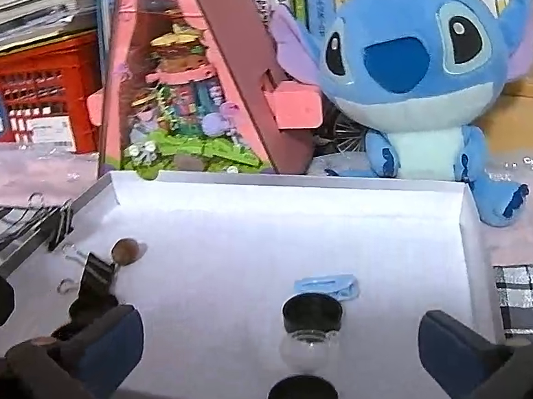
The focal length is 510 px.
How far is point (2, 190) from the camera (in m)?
0.47
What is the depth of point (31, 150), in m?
0.55
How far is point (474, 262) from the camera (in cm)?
30.2
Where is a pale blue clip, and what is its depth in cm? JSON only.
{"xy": [343, 287], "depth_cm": 29.4}
